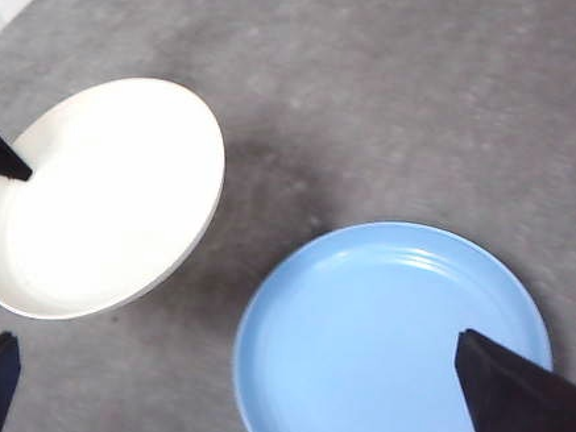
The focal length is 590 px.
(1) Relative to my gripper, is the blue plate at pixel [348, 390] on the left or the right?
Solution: It's right for the blue plate at pixel [348, 390].
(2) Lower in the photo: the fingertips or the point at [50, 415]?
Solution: In the photo, the point at [50, 415] appears lower than the fingertips.
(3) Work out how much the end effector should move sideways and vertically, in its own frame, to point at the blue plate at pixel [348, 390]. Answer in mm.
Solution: To center the blue plate at pixel [348, 390] on the tool axis, the gripper moves 74 mm to the right and 186 mm down.
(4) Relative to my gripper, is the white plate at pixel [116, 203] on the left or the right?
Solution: left
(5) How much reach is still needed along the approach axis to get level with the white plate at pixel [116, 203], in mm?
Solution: 305 mm in the pointing direction.
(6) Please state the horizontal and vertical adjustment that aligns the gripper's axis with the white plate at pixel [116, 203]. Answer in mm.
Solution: Go 89 mm to the left and 83 mm down.
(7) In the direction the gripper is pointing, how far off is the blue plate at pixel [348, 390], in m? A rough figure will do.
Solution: Still 0.22 m.
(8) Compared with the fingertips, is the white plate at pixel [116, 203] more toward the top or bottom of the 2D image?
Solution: The white plate at pixel [116, 203] is closer to the top edge than the fingertips.
